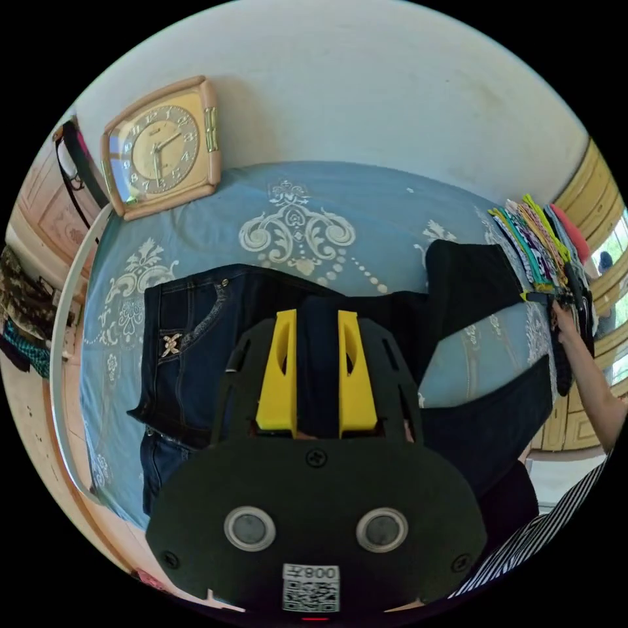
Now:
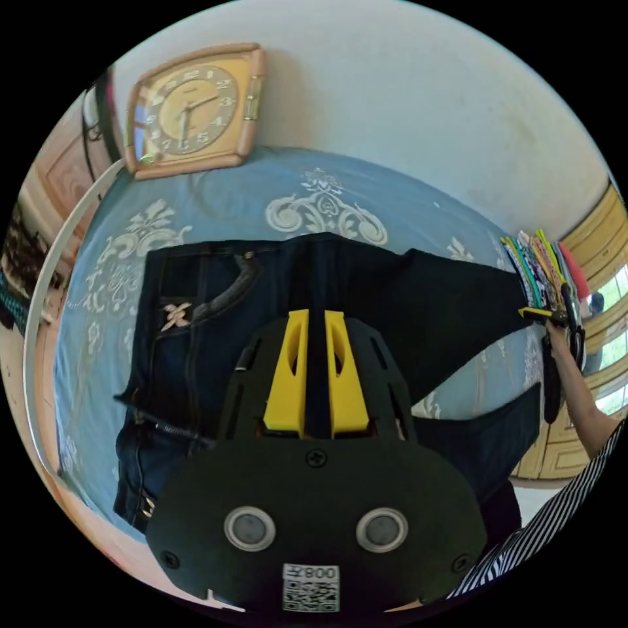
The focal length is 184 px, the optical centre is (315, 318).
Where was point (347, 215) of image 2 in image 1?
[313, 223]
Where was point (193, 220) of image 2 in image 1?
[179, 254]
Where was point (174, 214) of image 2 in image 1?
[163, 250]
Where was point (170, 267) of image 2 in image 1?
[165, 300]
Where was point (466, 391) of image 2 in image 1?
[454, 376]
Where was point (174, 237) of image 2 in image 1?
[166, 273]
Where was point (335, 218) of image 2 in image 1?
[302, 228]
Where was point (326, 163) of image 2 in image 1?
[292, 173]
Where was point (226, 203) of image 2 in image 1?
[205, 233]
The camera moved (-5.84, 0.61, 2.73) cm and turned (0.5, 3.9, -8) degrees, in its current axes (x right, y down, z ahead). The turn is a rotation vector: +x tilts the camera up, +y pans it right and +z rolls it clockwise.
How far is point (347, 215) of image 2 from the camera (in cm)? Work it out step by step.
Match in image 1: (313, 223)
Lens distortion: too large to triangulate
Estimated depth: about 30.5 cm
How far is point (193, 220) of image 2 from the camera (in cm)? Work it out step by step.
Match in image 1: (179, 254)
Lens distortion: too large to triangulate
Estimated depth: about 24.2 cm
